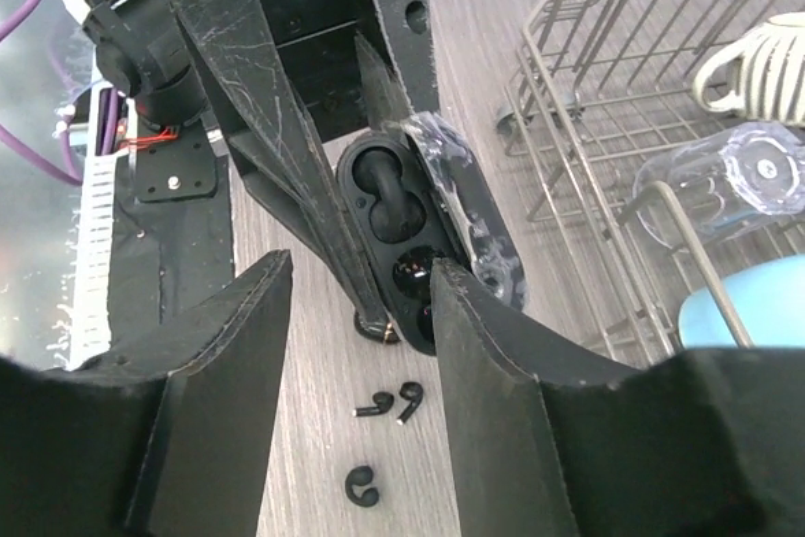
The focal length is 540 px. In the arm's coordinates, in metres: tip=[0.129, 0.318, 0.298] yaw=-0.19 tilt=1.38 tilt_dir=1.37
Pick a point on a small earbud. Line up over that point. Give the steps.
Small earbud: pixel (359, 476)
Going straight down, the gripper lands at: (358, 284)
Error right in the image ≈ 0.009 m
Error up in the image ≈ -0.040 m
Image right, in the arm's axes = (cos(yaw), sin(yaw)) = (cos(-0.19), sin(-0.19)) = (0.982, -0.189)
Image up, in the arm's axes = (-sin(yaw), cos(yaw)) = (0.189, 0.982)
Move = error right × image right + error up × image up = 0.009 × (0.982, -0.189) + (-0.040) × (0.189, 0.982) = (0.001, -0.041) m
Target = tip + move = (0.129, 0.318) + (0.001, -0.041) = (0.130, 0.277) m
Length of the move = √(0.001² + (-0.041)²) = 0.041 m
Lined up to begin with (within 0.02 m)? 0.041 ≥ 0.02, so no
